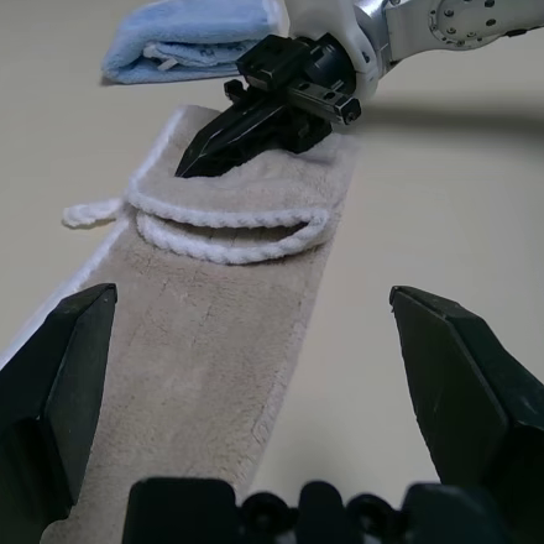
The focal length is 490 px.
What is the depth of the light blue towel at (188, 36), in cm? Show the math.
Actual span ≈ 15.8 cm
Edge pixels: (113, 43), (278, 28)
Span in pixels = sqrt((278 - 113)^2 + (43 - 28)^2) = 166 px
Distance from the camera = focal length * actual span / span in pixels = 490 * 15.8 / 166 = 46.6 cm
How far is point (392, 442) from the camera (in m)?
0.183
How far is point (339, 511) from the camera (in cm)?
6.1
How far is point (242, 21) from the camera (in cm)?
44.0
